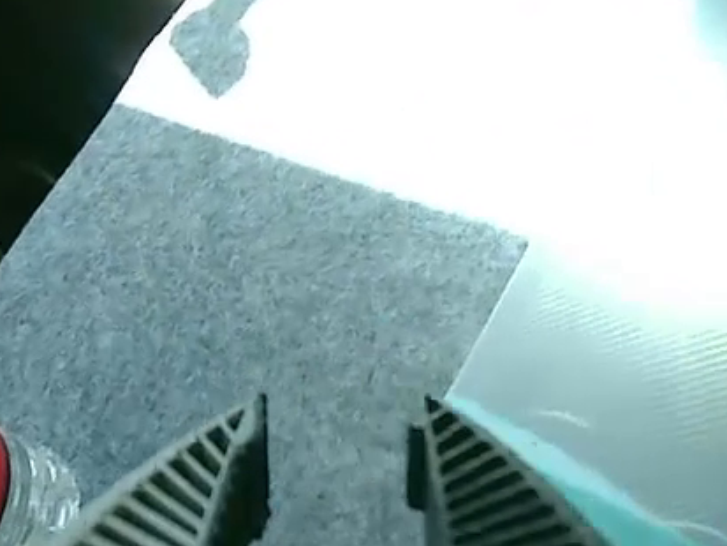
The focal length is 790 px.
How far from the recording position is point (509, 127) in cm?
25.0

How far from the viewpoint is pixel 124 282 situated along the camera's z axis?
0.305m

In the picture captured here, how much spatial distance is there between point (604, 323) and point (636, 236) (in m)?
0.025

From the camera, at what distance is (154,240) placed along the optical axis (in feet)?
1.008

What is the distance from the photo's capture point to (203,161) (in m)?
0.315

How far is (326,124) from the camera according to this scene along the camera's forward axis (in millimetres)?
290

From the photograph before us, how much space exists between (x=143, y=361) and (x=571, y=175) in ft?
0.520

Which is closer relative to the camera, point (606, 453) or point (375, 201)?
point (606, 453)

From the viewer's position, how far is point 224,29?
347 millimetres

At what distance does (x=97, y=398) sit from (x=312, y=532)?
0.345ft

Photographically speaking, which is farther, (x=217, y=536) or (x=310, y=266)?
(x=310, y=266)

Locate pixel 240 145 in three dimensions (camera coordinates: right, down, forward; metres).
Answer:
(-0.048, -0.050, 0.308)

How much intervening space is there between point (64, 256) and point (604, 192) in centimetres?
22.0

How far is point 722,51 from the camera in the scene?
226 mm

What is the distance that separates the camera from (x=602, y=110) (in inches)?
9.31

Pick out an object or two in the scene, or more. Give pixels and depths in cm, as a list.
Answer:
- pouch [692, 381]: 19.0 cm

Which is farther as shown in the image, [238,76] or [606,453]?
[238,76]

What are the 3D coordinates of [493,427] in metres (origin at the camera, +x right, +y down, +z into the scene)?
(0.034, 0.040, 0.208)
